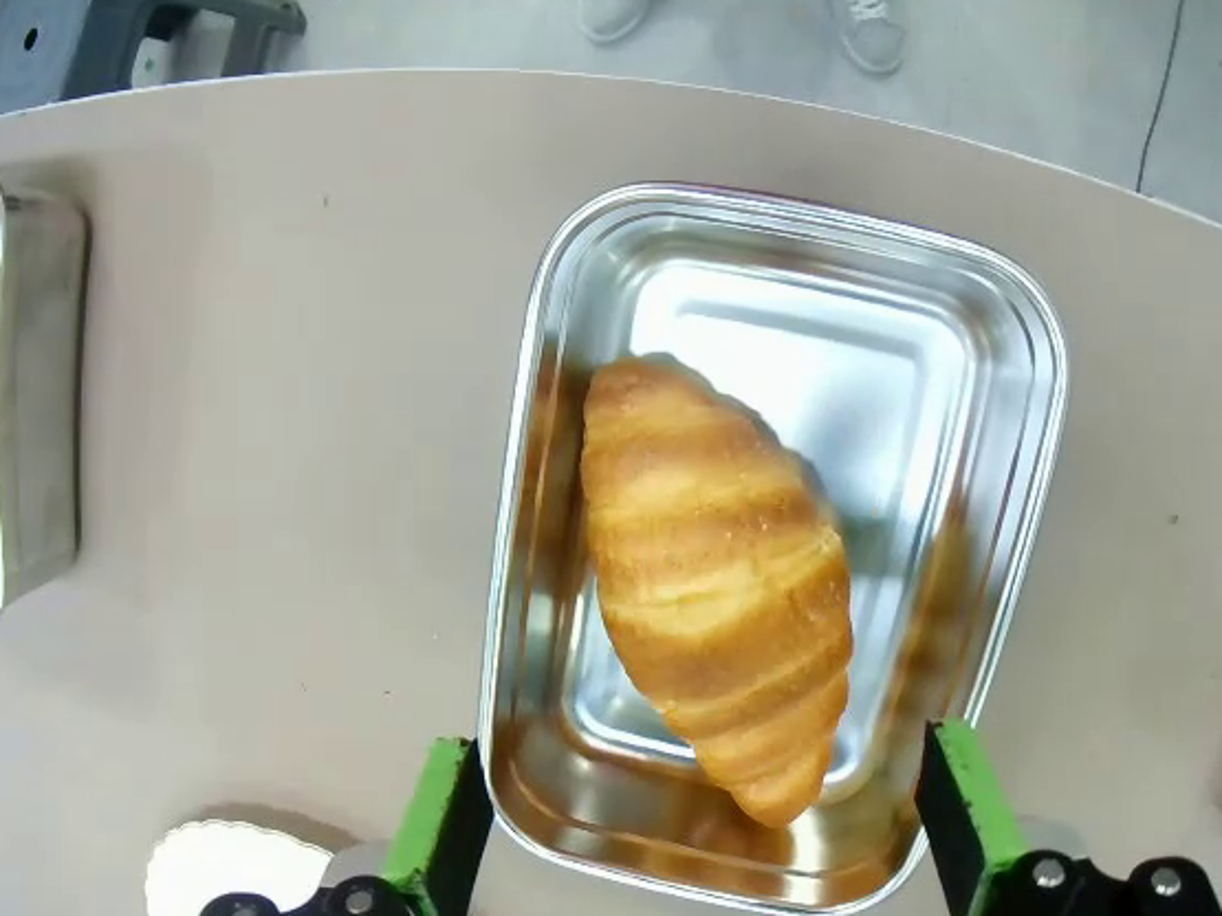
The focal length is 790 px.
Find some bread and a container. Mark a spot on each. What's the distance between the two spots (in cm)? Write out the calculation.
Bread: pixel (716, 549), depth ≈ 19.4 cm
Container: pixel (897, 355), depth ≈ 22.2 cm
Offset in the image plane ≈ 7.9 cm
Depth offset = 22.2 − 19.4 = 2.8 cm
Distance = √(offset in the image plane² + depth offset²) = √(7.9² + 2.8²) = 8.4 cm
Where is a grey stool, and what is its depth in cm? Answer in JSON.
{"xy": [60, 42], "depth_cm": 65.0}
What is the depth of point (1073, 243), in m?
0.21
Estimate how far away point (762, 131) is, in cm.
21.3
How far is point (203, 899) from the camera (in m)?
0.32
